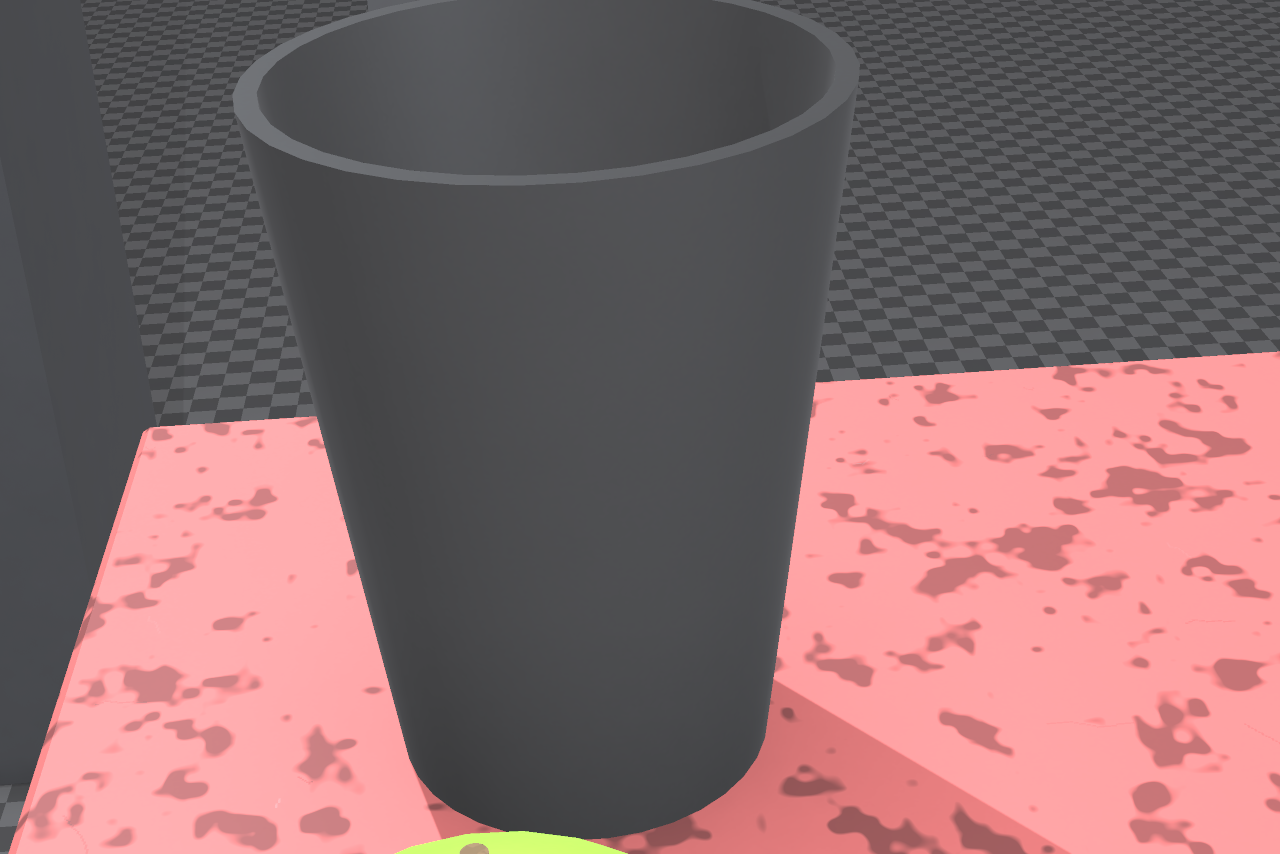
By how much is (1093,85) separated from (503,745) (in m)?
3.208

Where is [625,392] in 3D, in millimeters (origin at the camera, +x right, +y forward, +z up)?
(-2, 222, 4)

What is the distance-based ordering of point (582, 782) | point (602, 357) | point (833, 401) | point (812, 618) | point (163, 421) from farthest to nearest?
point (163, 421)
point (833, 401)
point (812, 618)
point (582, 782)
point (602, 357)

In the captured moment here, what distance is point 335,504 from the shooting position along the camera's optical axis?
34.7 centimetres

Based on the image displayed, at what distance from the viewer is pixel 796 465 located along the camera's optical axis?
0.826ft

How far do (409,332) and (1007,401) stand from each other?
0.602 ft

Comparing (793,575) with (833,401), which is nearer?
(793,575)

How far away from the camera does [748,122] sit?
26.5 centimetres

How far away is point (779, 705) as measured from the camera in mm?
290

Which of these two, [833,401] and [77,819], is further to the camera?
[833,401]

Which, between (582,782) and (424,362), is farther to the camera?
(582,782)

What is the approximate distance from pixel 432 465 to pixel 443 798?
64 millimetres

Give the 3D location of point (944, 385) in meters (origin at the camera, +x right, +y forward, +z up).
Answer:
(0.062, 0.380, 0.008)

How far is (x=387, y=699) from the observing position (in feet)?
0.966

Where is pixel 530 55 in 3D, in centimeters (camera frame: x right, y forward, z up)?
(-1.6, 27.4, 5.4)

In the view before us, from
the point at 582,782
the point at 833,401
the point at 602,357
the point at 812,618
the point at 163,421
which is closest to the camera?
the point at 602,357

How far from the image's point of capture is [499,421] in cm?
22.3

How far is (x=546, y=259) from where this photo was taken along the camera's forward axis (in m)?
0.210

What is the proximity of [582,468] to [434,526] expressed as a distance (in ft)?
0.074

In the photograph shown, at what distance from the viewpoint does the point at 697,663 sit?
0.826 feet

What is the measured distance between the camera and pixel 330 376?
235 mm
